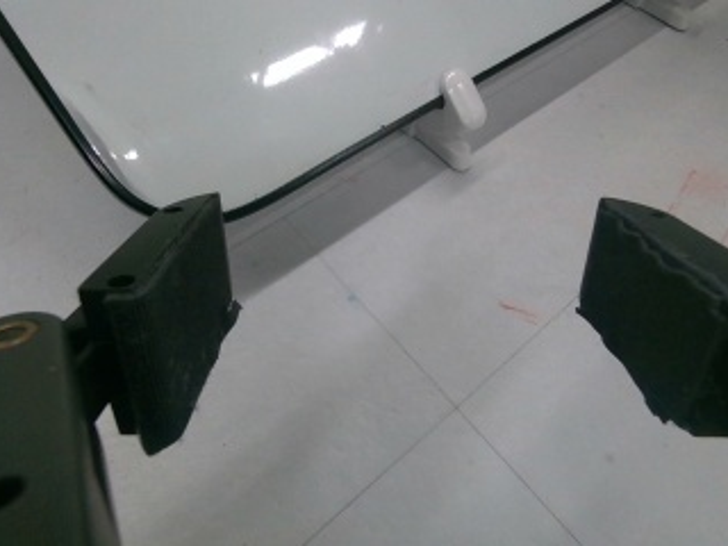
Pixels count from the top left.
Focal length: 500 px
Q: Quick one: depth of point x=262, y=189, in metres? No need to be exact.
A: 0.15 metres.
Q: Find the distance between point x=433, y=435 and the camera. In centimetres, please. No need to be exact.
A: 15 centimetres.
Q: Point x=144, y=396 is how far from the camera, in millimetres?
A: 77 millimetres.
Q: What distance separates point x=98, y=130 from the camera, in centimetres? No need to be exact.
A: 13 centimetres.
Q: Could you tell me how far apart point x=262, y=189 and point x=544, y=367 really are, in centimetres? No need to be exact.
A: 11 centimetres.
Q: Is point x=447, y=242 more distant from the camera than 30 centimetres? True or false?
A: False.
